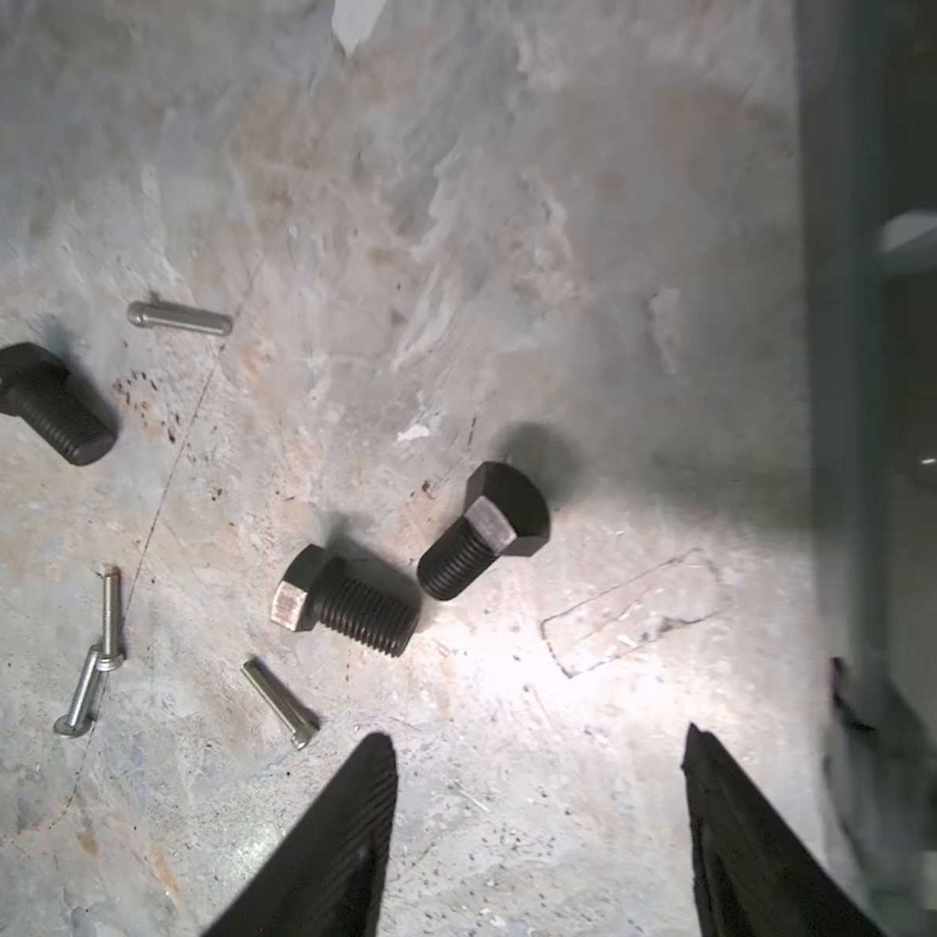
With depth held fixed, what translation aligns the gripper with the black bolt at 17,382?
a. left by 17.4 cm, down by 3.1 cm
b. right by 17.4 cm, up by 3.1 cm
c. left by 17.4 cm, up by 3.1 cm
d. right by 17.4 cm, down by 3.1 cm
c
The thin silver screw at 111,652: left or right of the hand?
a. left
b. right
a
How far away does the black bolt at 17,382 sit from the point where this was shot?
a. 17.9 cm
b. 27.0 cm
a
how far forward along the gripper's pointing direction is the thin silver screw at 111,652 relative to the finger tips
a. 8.9 cm
b. 18.8 cm
a
